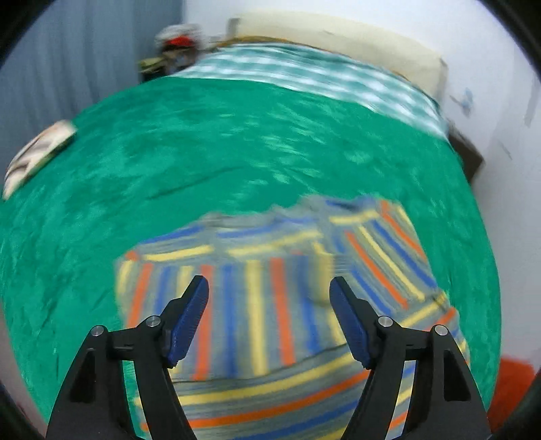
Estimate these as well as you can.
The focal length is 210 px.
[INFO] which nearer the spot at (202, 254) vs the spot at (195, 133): The spot at (202, 254)
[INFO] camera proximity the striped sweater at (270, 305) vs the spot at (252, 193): The striped sweater at (270, 305)
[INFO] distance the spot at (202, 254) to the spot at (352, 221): 20.8 cm
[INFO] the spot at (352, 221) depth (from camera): 28.1 cm
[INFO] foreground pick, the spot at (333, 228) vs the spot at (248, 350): The spot at (248, 350)
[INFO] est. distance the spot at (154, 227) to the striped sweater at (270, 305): 19.0 cm
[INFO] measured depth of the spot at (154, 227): 26.2 cm
